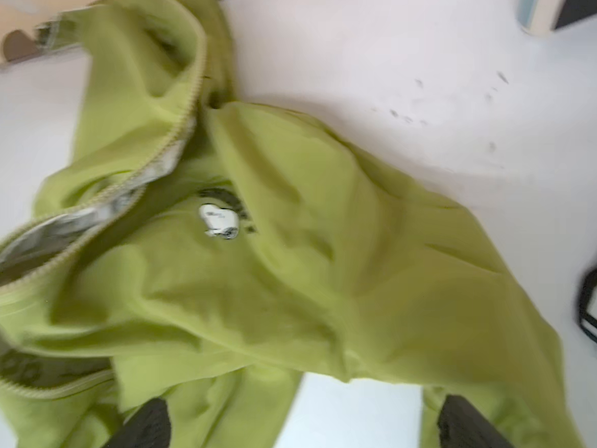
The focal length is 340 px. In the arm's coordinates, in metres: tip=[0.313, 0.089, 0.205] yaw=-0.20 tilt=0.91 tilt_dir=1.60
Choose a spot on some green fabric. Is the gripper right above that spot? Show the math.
Green fabric: at (196, 299)
Going straight down, the gripper lands at: (373, 393)
Error right in the image: about -0.111 m
Error up in the image: about 0.059 m
Image right, in the arm's axes = (cos(yaw), sin(yaw)) = (cos(-0.20), sin(-0.20)) = (0.980, -0.199)
Image up, in the arm's axes = (-sin(yaw), cos(yaw)) = (0.199, 0.980)
Move = error right * image right + error up * image up = -0.111 * (0.980, -0.199) + 0.059 * (0.199, 0.980) = (-0.097, 0.080) m
Goal = tip + move = (0.313, 0.089) + (-0.097, 0.080) = (0.216, 0.169) m
Length of the move = sqrt((-0.097)^2 + 0.080^2) = 0.126 m
Lined up (within 0.02 m)? 0.126 >= 0.02, so no
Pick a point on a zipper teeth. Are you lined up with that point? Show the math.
Zipper teeth: at (63, 390)
Going straight down, the gripper lands at: (373, 393)
Error right in the image: about -0.202 m
Error up in the image: about 0.005 m
Image right, in the arm's axes = (cos(yaw), sin(yaw)) = (cos(-0.20), sin(-0.20)) = (0.980, -0.199)
Image up, in the arm's axes = (-sin(yaw), cos(yaw)) = (0.199, 0.980)
Move = error right * image right + error up * image up = -0.202 * (0.980, -0.199) + 0.005 * (0.199, 0.980) = (-0.197, 0.045) m
Goal = tip + move = (0.313, 0.089) + (-0.197, 0.045) = (0.116, 0.134) m
Length of the move = sqrt((-0.197)^2 + 0.045^2) = 0.202 m
Lined up (within 0.02 m)? 0.202 >= 0.02, so no
